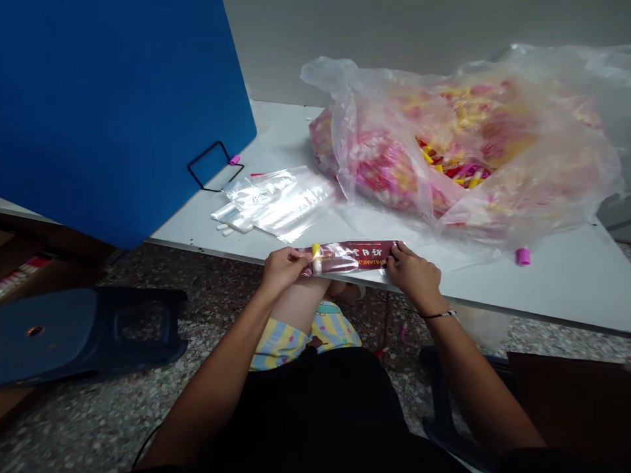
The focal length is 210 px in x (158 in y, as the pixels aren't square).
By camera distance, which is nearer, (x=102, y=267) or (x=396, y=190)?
(x=396, y=190)

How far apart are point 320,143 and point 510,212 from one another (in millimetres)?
476

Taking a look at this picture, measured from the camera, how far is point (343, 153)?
16.94 inches

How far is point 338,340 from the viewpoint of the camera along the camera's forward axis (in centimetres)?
37.8

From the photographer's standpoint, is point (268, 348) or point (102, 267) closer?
point (268, 348)

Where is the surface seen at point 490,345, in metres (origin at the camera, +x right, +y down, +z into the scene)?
(0.706, 0.584, 0.851)

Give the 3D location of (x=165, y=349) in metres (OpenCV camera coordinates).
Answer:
(-0.572, 0.570, 0.777)

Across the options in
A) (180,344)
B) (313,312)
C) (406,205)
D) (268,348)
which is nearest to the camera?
(268,348)

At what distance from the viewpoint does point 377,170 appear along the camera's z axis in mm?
445

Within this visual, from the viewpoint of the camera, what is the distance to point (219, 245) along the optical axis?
417 millimetres

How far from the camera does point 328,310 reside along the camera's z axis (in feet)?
1.47

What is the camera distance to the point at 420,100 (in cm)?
52.9

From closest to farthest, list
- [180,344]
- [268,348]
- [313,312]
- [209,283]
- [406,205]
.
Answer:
[268,348] → [313,312] → [406,205] → [180,344] → [209,283]

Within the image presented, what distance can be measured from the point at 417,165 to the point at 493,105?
0.34m

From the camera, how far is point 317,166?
58.1 centimetres

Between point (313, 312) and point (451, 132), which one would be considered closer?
point (313, 312)

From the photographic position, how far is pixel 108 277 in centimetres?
102.9

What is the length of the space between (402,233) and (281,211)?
10.71 inches

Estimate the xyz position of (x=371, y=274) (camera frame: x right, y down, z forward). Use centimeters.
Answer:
(10.5, 9.4, 39.2)

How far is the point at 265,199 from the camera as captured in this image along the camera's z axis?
467 millimetres

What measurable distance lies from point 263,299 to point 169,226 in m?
0.32

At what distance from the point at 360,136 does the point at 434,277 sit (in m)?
0.40

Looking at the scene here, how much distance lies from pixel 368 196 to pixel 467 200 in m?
0.20
